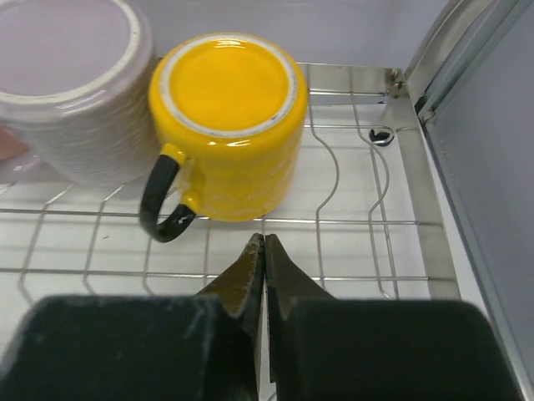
Operator: Would the yellow cup @ (229, 93) go between two walls 42 millimetres apart? Yes or no?
Robot: No.
Operator: Compute the norm of the vector from the dish rack @ (359, 221) to the yellow cup @ (229, 93). A rough figure will do.
Robot: 166 millimetres.
Operator: Work out how far the dish rack @ (359, 221) is from the camera's viewpoint. A rough figure will do.
Robot: 278 millimetres.
